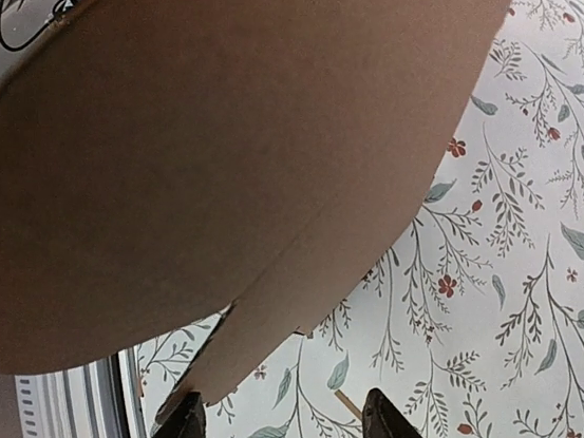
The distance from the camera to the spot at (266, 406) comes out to 9.0 in.
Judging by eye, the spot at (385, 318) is 9.1 in from the camera.
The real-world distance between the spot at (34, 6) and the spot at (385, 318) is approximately 30.2 in.
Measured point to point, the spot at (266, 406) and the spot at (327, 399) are 1.7 in apart.
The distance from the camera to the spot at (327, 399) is 8.8 in.
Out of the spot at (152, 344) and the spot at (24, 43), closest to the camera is the spot at (152, 344).
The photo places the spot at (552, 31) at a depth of 10.3 in.
